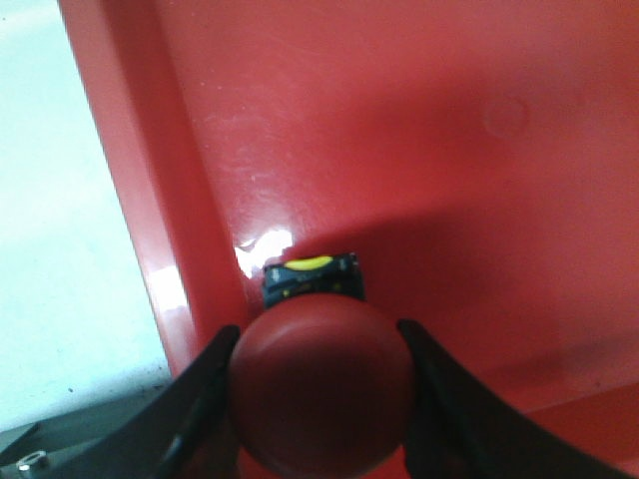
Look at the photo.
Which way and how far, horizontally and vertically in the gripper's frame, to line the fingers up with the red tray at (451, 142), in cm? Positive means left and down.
(-4.7, -3.6)
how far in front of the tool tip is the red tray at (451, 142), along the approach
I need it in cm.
8.6
